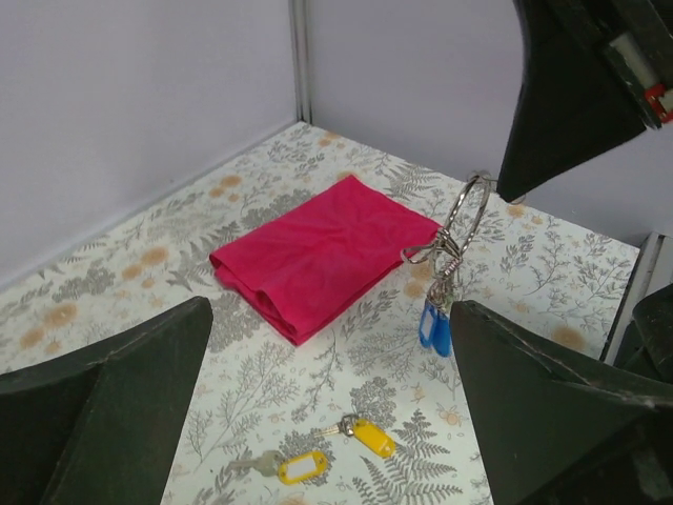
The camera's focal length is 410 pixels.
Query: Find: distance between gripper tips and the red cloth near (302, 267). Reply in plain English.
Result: Estimated at 42.2 centimetres.
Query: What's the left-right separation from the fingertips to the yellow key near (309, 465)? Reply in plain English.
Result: My estimate is 2.6 centimetres to the left.
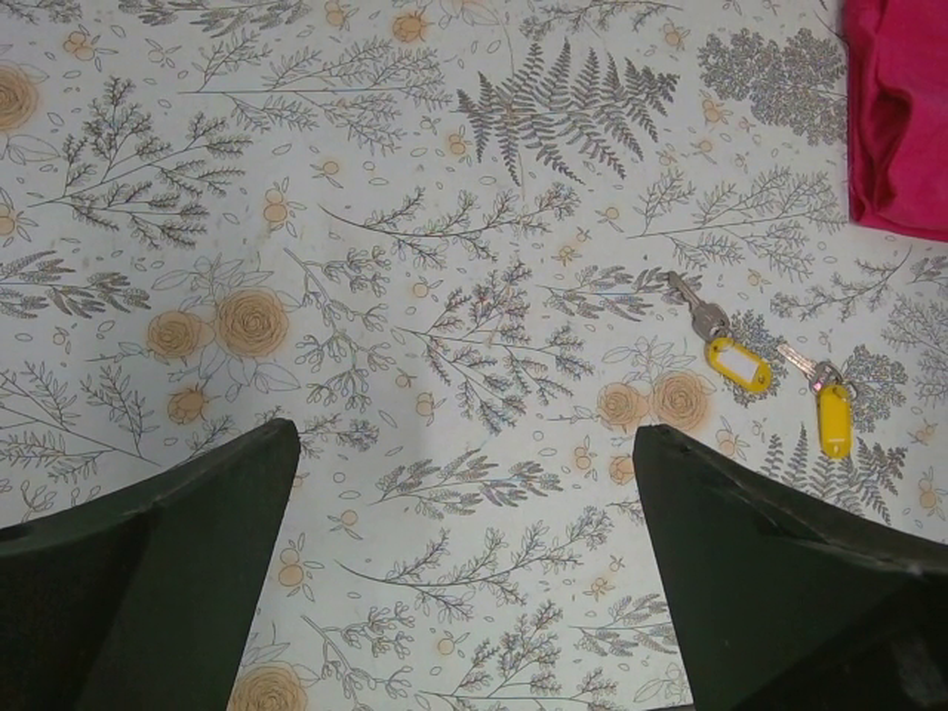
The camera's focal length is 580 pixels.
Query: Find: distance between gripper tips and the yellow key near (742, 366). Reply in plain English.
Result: Estimated at 28.2 centimetres.
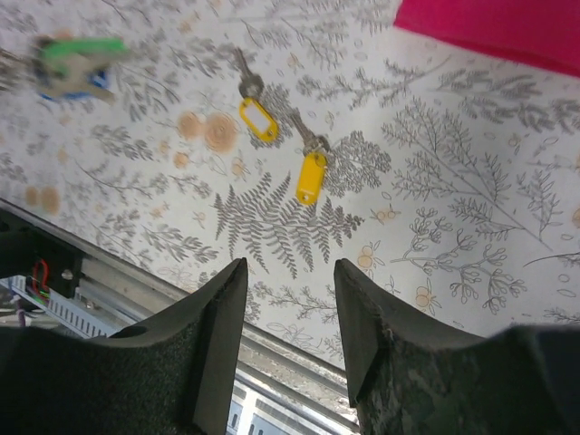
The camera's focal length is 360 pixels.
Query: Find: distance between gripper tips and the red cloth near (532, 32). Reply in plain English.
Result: Estimated at 23.2 centimetres.
